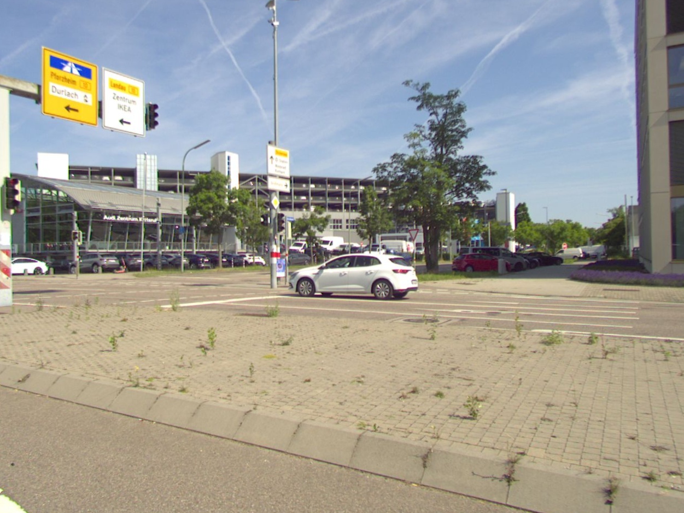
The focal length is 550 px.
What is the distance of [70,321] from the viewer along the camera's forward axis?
9.32m

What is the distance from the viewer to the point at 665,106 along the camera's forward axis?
27.1 meters

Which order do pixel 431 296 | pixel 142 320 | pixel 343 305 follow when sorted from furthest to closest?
pixel 431 296
pixel 343 305
pixel 142 320

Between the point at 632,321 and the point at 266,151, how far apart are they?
15.5 meters

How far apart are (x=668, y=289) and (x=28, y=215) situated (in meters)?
64.6

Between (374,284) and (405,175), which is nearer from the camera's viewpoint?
(374,284)

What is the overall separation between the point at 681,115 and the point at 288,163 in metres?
18.6

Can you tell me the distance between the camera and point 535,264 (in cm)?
4903

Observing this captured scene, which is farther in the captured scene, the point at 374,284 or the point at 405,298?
the point at 405,298

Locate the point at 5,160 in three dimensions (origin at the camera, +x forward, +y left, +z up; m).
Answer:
(13.38, 8.74, 2.41)

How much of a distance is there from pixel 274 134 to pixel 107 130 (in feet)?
37.3

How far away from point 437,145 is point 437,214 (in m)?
6.23

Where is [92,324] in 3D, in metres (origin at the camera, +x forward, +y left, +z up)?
(8.91, 4.21, -1.11)

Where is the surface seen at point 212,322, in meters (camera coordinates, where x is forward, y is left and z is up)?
(8.96, 2.17, -1.07)

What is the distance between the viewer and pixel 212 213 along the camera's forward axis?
41071 millimetres

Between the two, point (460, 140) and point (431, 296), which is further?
point (460, 140)

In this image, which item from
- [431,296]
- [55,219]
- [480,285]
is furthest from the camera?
[55,219]

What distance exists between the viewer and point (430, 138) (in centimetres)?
3619

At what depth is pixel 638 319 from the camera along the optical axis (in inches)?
450

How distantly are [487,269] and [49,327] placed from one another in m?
33.5

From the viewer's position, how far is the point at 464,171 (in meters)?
33.9

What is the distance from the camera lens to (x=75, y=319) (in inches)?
381

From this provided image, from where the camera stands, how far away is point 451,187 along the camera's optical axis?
30795 mm
